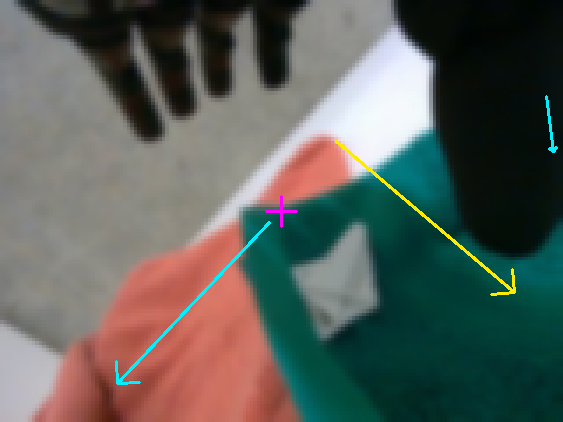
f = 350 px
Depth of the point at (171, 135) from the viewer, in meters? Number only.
0.571

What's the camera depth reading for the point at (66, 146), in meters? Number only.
0.522

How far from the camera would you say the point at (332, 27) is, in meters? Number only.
0.639

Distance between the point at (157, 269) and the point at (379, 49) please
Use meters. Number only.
0.521

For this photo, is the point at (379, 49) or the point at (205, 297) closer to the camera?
point at (205, 297)

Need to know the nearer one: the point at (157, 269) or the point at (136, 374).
point at (136, 374)

